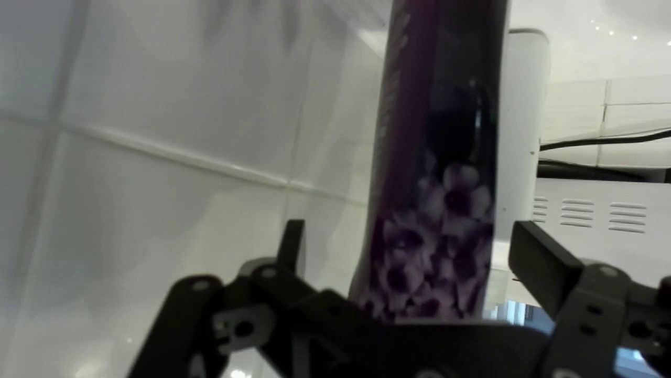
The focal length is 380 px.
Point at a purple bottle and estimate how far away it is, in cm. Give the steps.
Position in the image: (422, 269)
Endpoints: (374, 150), (496, 168)
Span in the image = √((496 − 374)² + (168 − 150)²) = 123 px
Real span ≈ 4.3 cm
Distance from the camera = focal length × real span / span in the image = 380 × 4.3 / 123 = 13.3 cm
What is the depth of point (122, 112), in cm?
13.4
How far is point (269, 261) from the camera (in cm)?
11.9
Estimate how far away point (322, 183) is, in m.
0.236
